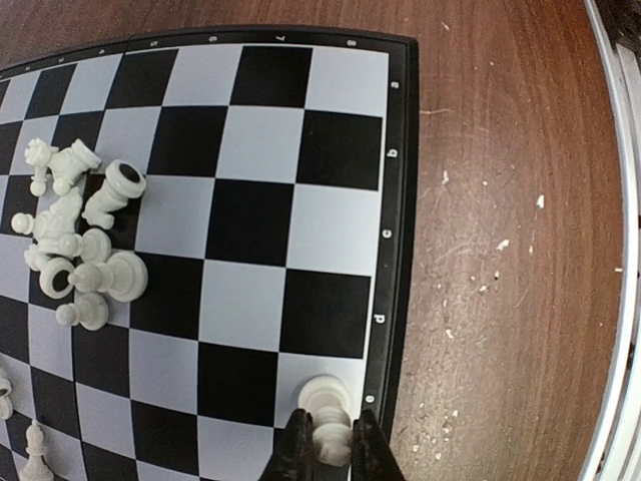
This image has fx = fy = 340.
[request] Estimate the camera's range to pixel (462, 148).
[reply] approximately 14.4 centimeters
[request] distance from camera to pixel (304, 366)?
[reply] approximately 12.0 centimeters
[request] need distance pixel (522, 163) to pixel (408, 345)
[reply] approximately 10.4 centimeters
